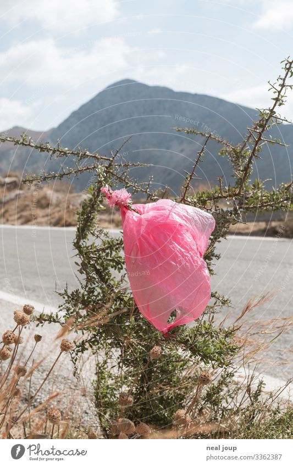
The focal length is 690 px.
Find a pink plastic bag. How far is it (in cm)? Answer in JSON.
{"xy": [165, 258], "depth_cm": 153.6}
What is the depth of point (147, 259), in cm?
155.3
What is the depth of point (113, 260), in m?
1.850
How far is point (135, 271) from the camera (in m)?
1.568
